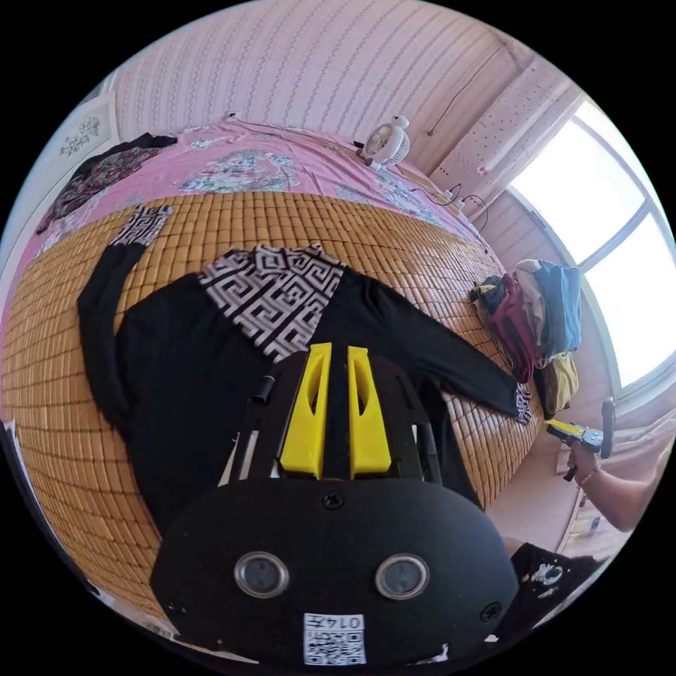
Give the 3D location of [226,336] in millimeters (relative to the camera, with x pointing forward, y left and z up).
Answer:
(239, 152, 10)

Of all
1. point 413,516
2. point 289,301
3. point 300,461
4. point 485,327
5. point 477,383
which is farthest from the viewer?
point 485,327

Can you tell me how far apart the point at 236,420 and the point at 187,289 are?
199mm

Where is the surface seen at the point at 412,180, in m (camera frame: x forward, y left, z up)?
(0.967, -0.468, 1.057)

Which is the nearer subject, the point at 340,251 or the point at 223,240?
the point at 223,240

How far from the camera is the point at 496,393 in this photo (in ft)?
1.317

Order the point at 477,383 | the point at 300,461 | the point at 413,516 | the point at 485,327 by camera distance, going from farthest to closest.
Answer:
1. the point at 485,327
2. the point at 477,383
3. the point at 300,461
4. the point at 413,516

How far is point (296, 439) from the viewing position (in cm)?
6.8

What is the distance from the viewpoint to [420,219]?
0.676m

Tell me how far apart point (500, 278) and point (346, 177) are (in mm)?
736

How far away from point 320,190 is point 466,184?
1655mm

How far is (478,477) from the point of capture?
30.4cm

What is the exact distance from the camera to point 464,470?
295 mm

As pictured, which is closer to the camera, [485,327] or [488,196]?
[485,327]

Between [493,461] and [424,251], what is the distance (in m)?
0.618

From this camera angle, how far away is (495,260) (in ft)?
2.993

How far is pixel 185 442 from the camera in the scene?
0.172 meters

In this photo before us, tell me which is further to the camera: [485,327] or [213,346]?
[485,327]

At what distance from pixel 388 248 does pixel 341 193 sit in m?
0.270

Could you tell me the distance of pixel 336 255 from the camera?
0.395 metres

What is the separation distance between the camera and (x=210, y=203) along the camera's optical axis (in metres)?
0.332

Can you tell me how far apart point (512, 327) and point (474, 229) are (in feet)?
3.128

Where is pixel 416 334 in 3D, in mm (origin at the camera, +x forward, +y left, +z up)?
(375, -150, 21)
